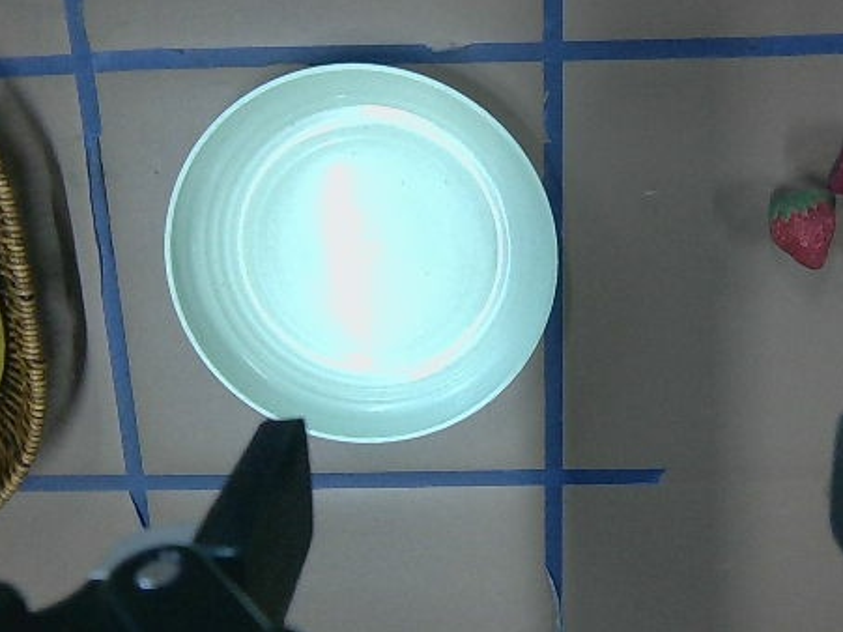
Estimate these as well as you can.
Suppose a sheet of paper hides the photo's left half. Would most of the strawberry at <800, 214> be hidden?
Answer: no
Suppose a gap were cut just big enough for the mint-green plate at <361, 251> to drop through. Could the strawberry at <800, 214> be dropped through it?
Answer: yes
